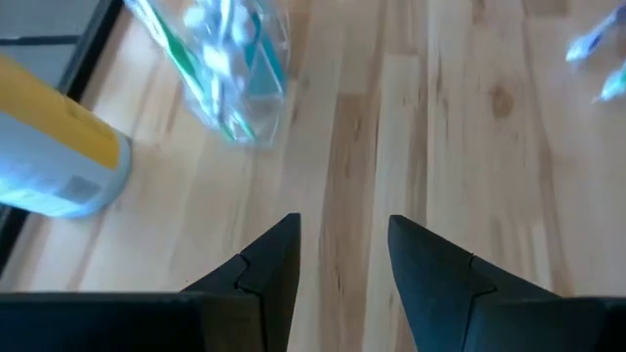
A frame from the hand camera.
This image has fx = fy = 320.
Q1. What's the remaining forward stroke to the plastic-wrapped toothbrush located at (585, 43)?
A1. 21.3 cm

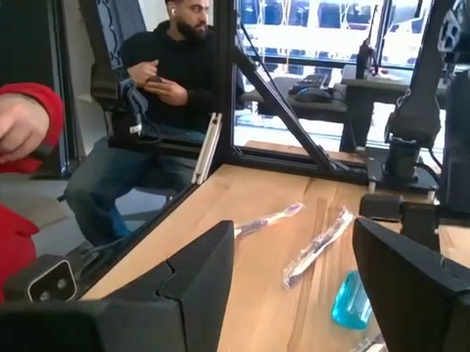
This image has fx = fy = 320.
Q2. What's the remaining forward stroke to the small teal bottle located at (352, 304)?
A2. 15.4 cm

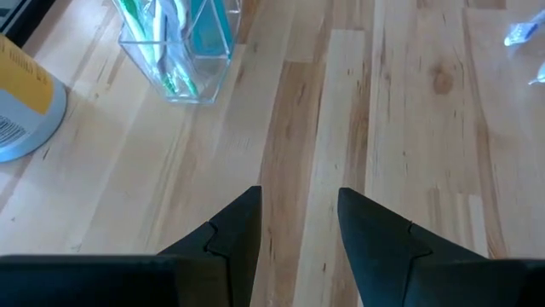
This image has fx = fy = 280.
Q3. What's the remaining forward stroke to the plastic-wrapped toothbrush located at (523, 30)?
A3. 18.0 cm

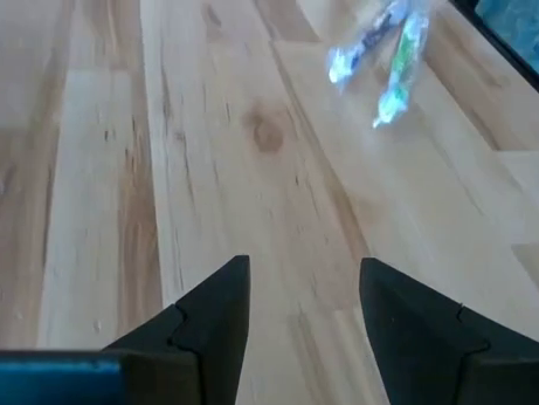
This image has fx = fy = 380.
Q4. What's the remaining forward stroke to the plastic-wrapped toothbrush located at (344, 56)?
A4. 17.7 cm

